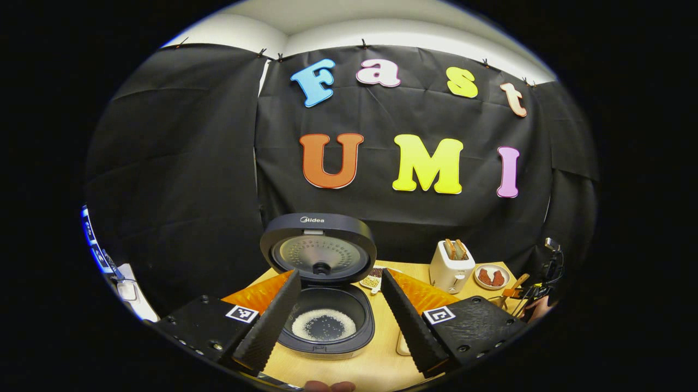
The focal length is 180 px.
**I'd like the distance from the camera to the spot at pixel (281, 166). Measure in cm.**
84.5 cm

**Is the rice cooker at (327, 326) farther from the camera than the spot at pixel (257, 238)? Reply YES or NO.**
NO

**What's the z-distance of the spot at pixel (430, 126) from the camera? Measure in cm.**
66.1 cm

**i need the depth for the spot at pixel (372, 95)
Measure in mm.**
698 mm

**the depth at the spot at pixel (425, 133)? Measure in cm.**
67.9 cm

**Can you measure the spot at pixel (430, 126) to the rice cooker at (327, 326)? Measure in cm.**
90.6 cm

